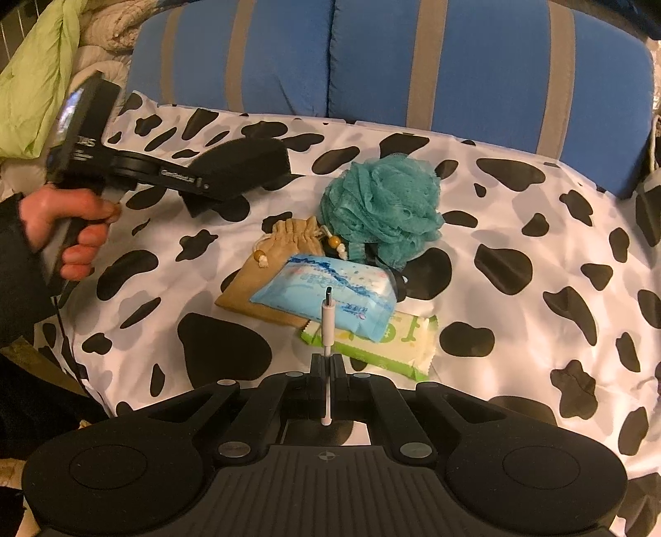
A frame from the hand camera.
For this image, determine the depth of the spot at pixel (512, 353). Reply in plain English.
Roughly 22.6 cm from the viewpoint.
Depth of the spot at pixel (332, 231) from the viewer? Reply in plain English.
Close to 30.9 cm.
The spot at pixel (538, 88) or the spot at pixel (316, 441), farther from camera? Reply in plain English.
The spot at pixel (538, 88) is the farther one.
